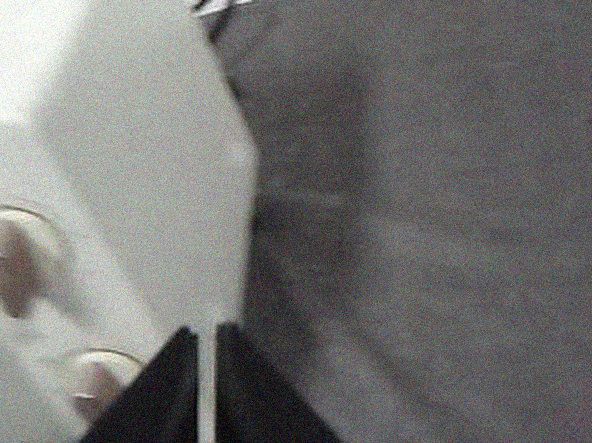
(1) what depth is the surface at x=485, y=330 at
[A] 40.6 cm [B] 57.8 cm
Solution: A
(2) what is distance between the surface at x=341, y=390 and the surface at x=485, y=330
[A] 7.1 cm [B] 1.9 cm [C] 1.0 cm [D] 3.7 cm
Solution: A
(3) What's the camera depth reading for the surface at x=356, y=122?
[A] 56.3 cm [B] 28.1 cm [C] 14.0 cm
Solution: A
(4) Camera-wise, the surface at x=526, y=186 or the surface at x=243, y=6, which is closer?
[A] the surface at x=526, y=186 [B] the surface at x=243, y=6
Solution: A
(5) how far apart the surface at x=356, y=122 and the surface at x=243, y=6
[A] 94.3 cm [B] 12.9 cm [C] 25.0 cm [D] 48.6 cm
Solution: C
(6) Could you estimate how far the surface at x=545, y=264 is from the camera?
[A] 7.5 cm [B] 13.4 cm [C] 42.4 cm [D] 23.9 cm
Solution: C
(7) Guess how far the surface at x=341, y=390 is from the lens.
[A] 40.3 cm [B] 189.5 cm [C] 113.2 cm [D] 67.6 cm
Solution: A
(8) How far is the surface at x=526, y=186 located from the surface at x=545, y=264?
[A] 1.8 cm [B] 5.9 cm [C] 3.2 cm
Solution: B
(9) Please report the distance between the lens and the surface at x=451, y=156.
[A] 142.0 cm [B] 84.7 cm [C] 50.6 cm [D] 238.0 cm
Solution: C
